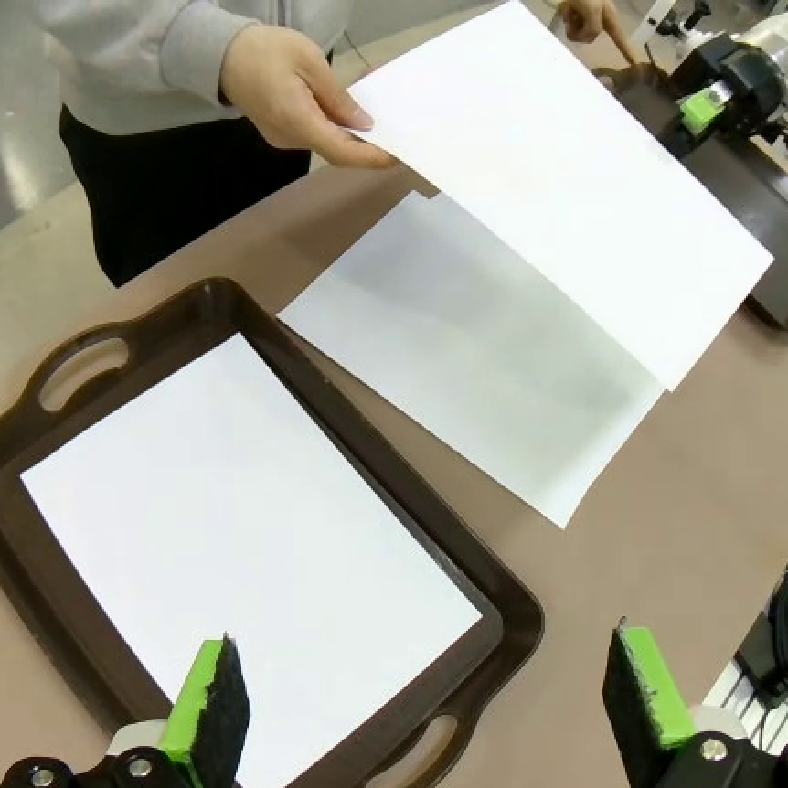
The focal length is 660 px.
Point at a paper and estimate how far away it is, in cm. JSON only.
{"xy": [209, 512], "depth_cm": 46.4}
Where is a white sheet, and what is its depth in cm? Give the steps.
Position in the image: (432, 311)
Edge pixels: (351, 249), (617, 448)
Apparent size = √((617 - 351)² + (448 - 249)²) = 332 px
True size ≈ 29.9 cm
Depth = focal length × true size / apparent size = 660 × 29.9 / 332 = 59.4 cm
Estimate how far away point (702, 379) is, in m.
0.613
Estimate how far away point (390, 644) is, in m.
0.456
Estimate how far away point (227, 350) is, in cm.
51.7
